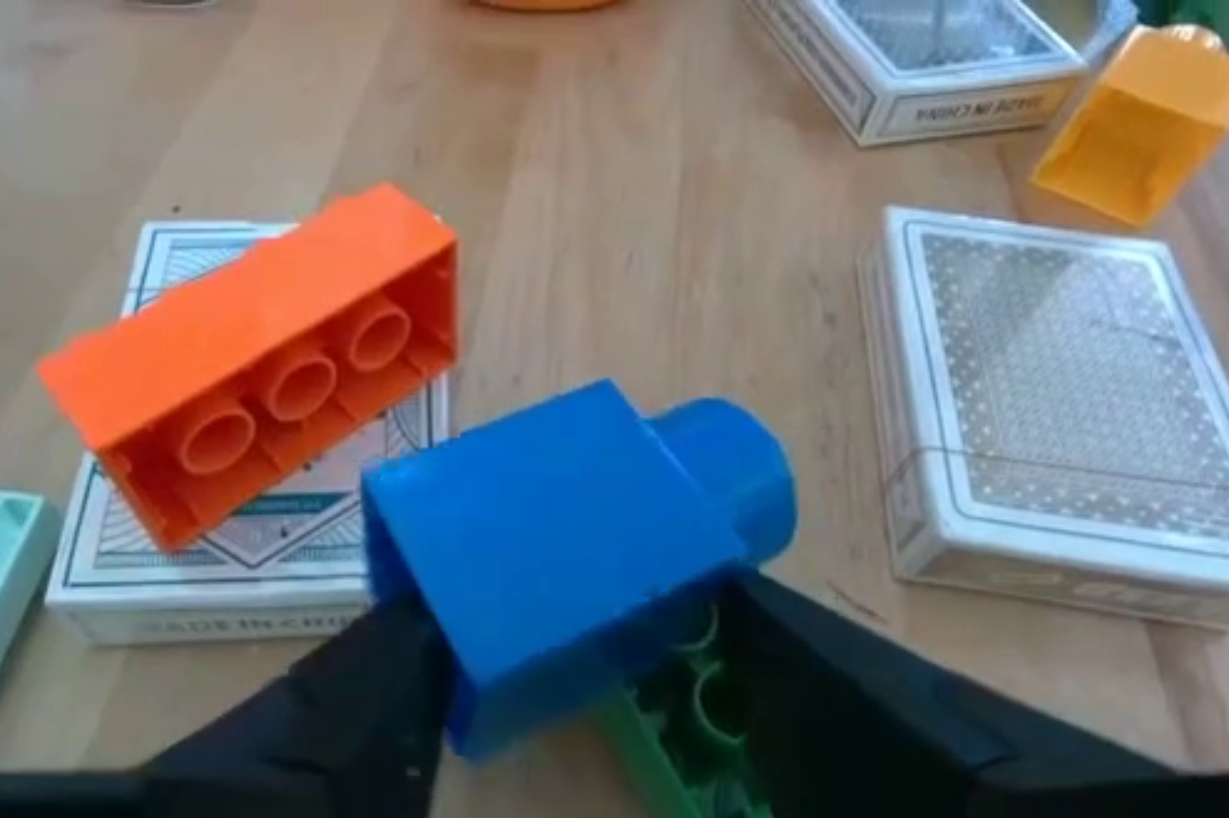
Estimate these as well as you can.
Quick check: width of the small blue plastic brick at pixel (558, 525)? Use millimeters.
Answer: That'd be about 37 mm.
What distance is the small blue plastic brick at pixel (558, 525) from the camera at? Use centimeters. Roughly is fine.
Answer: Around 10 cm.
